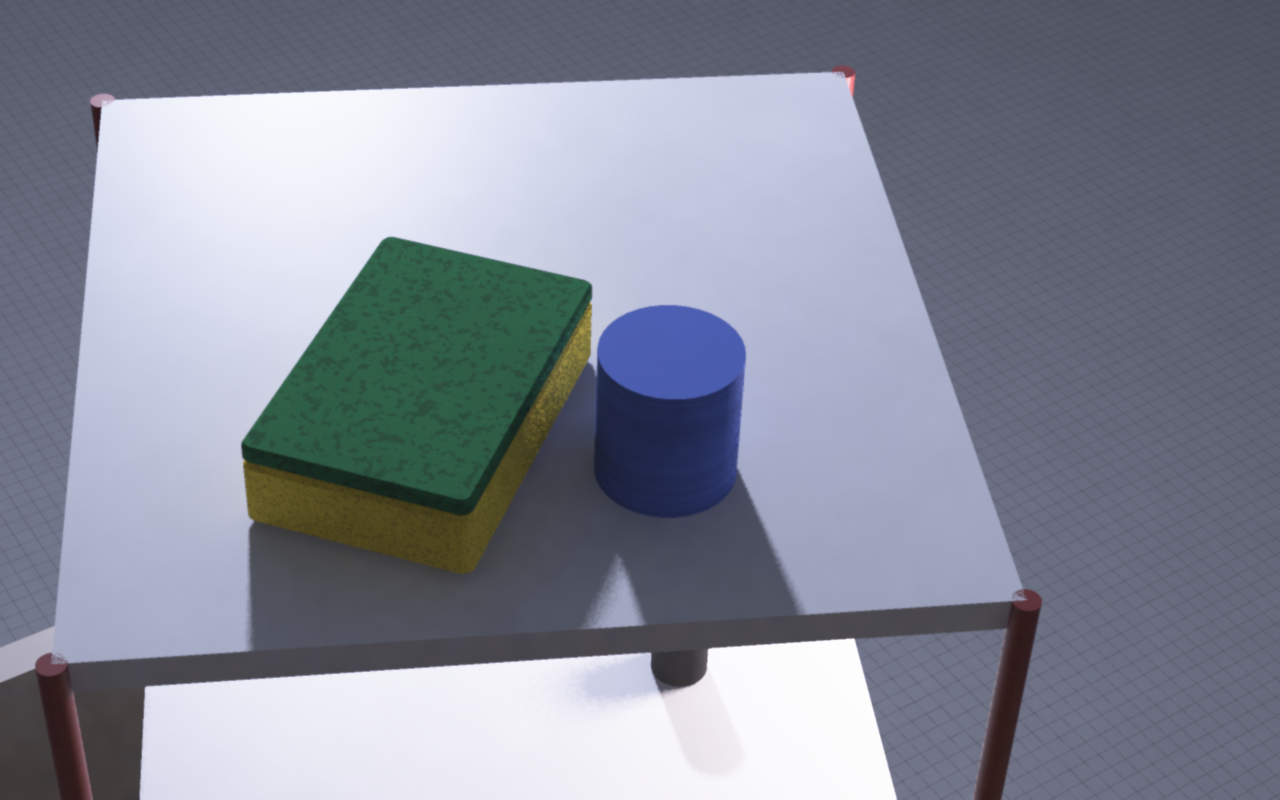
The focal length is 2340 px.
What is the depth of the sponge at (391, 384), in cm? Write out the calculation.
True span ≈ 7.3 cm
Opposite edges: (311, 341), (532, 461)
Span in pixels = sqrt((532 - 311)^2 + (461 - 341)^2) = 251 px
Depth = focal length * true span / span in pixels = 2340 * 7.3 / 251 = 68.1 cm
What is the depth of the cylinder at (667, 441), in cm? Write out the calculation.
True span ≈ 6.0 cm
Opposite edges: (665, 517), (673, 305)
Span in pixels = sqrt((673 - 665)^2 + (517 - 305)^2) = 212 px
Depth = focal length * true span / span in pixels = 2340 * 6.0 / 212 = 66.2 cm
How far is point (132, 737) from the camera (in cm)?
110.5
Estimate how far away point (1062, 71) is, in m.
3.109
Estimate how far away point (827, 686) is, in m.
0.864
